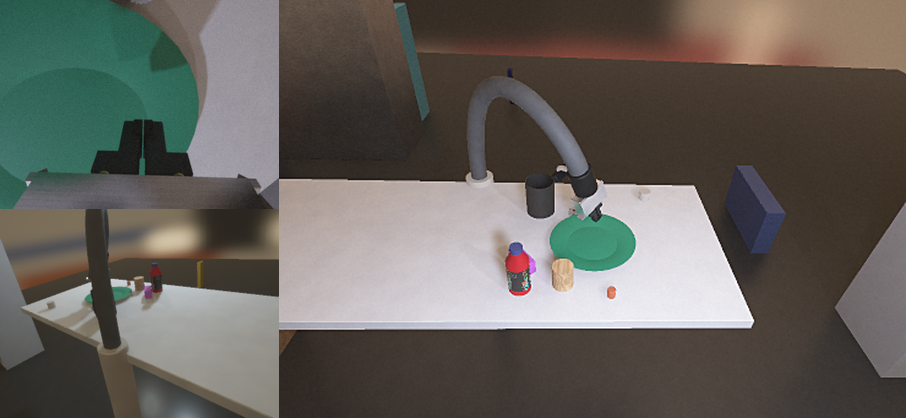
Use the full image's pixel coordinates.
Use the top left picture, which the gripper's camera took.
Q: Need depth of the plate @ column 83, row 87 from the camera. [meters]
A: Roughly 0.164 meters.
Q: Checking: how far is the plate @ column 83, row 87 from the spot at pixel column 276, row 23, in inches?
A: Around 7.6 inches.
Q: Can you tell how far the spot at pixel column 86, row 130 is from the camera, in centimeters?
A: Maybe 18.7 centimeters.
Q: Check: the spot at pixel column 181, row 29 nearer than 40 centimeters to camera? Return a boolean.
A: true
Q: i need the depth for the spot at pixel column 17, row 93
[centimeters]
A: I'd say 15.1 centimeters.
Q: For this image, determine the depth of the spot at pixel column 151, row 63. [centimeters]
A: The spot at pixel column 151, row 63 sits about 16.4 centimeters away.
